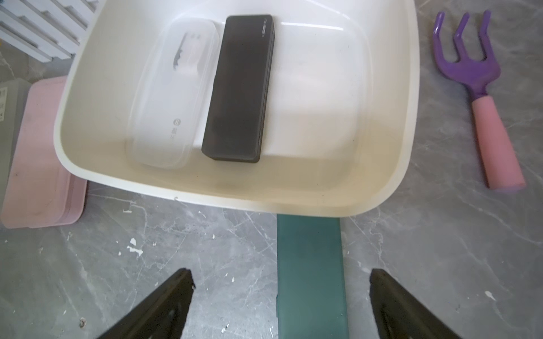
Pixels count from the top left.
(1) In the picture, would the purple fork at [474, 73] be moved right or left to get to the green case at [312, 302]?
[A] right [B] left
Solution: B
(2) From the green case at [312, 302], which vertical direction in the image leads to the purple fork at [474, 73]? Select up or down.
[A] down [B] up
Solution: B
